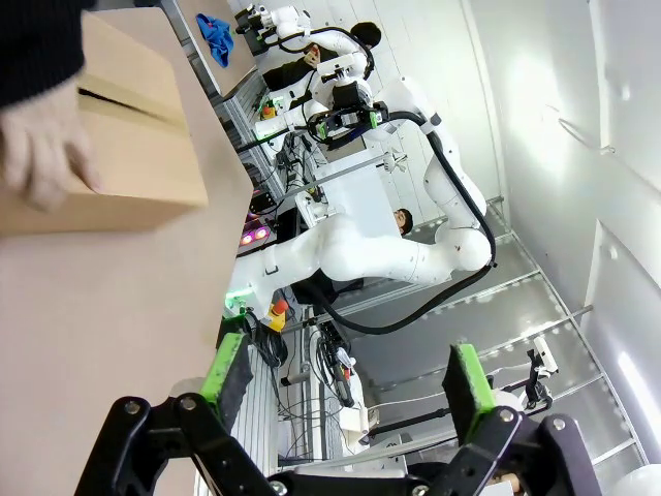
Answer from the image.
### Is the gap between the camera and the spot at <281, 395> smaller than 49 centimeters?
no

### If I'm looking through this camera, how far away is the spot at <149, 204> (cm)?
approx. 40.7 centimeters

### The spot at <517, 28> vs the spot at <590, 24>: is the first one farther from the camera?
yes

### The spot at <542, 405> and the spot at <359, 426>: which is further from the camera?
the spot at <359, 426>

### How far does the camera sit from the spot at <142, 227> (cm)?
approx. 49.4 centimeters

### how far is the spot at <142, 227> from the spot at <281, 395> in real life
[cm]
approx. 78.0 centimeters

